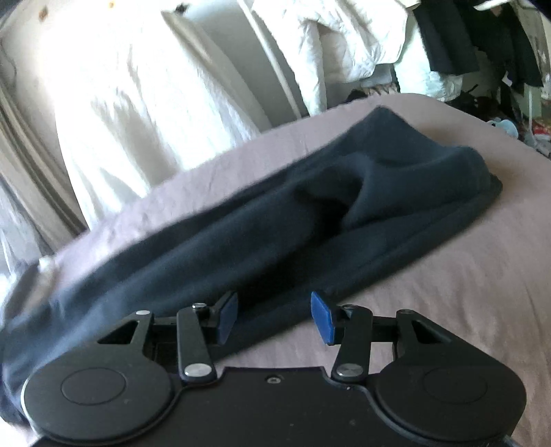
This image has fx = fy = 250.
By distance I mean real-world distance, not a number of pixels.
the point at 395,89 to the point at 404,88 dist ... 0.072 m
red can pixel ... No red can visible
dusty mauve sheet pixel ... 447,292
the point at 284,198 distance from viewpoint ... 0.229 m
